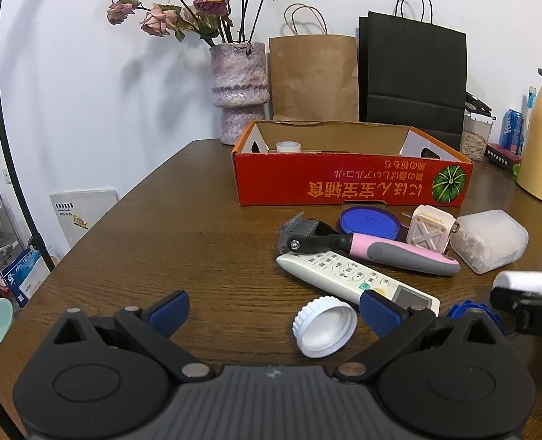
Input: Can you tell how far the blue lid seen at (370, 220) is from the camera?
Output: 10.7 inches
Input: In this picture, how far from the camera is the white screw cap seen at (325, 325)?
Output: 6.2 inches
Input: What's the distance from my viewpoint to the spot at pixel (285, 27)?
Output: 21.0 inches
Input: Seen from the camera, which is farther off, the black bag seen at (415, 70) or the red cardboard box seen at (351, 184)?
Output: the black bag
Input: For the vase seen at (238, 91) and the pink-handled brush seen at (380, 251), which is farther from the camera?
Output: the vase
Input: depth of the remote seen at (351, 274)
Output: 7.7 inches
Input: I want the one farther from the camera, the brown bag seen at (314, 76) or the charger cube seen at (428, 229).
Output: the brown bag
